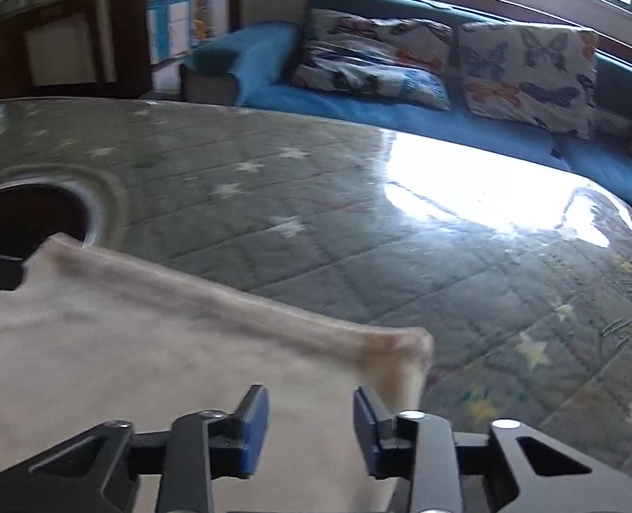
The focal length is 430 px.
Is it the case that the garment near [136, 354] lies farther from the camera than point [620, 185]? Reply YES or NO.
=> NO
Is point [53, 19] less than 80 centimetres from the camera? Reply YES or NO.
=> NO
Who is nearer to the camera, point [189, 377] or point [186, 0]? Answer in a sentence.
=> The nearer one is point [189, 377].
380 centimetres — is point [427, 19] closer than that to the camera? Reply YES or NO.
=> YES
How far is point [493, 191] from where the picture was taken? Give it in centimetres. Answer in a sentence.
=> Its depth is about 38.8 centimetres.
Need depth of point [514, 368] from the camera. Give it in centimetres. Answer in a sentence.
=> Its depth is about 22.9 centimetres.
